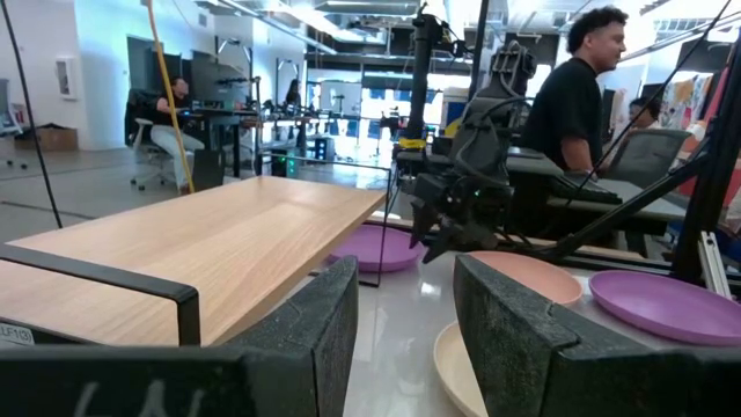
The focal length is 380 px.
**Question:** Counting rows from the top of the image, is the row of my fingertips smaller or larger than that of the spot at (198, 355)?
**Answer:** The row number is smaller for the fingertips.

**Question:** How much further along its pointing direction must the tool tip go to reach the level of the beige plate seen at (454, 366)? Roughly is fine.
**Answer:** Around 22cm forward.

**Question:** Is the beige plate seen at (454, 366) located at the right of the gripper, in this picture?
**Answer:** Yes.

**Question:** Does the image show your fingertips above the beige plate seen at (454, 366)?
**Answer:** Yes.

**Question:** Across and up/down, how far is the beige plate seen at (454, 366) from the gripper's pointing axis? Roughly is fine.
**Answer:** You'd move 8cm right and 24cm down.

